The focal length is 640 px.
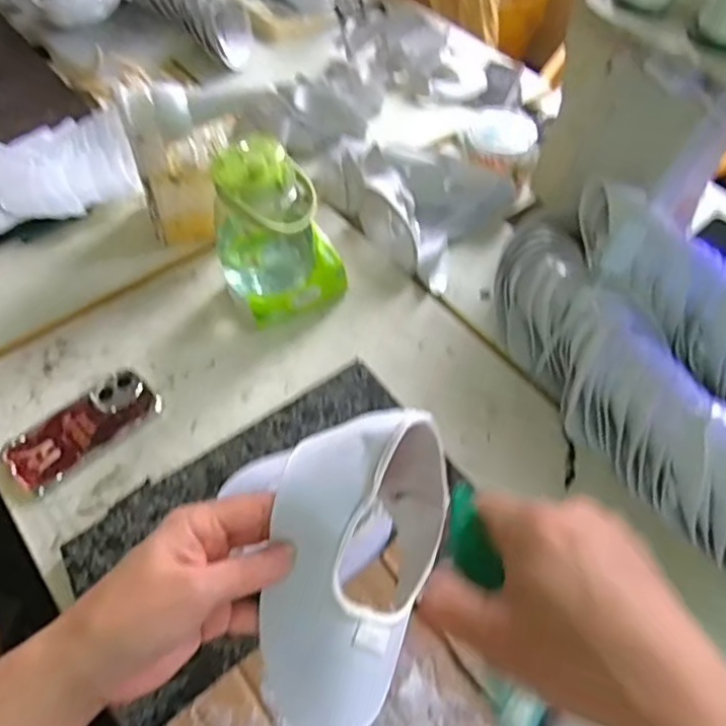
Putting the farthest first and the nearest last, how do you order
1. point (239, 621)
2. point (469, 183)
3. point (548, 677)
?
point (469, 183)
point (239, 621)
point (548, 677)

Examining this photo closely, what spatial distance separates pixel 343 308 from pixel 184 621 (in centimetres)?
55.6

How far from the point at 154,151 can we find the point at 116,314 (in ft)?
0.710

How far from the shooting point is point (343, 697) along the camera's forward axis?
14.57 inches

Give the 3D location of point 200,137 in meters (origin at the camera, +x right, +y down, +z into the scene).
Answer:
(-0.212, -0.296, 0.833)

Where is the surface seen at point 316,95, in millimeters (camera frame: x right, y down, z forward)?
(-74, -432, 1021)

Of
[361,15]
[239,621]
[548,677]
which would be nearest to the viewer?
[548,677]

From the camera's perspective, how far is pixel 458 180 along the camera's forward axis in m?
1.012

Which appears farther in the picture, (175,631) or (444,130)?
(444,130)

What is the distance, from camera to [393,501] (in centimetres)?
41.8

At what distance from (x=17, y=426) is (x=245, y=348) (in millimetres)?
270

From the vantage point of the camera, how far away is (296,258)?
0.802 metres

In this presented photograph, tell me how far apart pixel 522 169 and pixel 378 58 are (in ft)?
1.299

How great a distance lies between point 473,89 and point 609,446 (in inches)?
29.37

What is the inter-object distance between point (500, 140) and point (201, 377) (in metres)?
0.659

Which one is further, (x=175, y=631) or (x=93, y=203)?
(x=93, y=203)

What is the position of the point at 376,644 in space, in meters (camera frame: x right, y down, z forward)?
(0.008, 0.162, 0.377)

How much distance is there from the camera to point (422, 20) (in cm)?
118.7

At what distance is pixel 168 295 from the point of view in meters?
0.858

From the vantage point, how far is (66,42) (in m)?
1.171

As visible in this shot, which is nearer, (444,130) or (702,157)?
(702,157)

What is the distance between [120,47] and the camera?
1163mm

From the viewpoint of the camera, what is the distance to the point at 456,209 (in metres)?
0.914
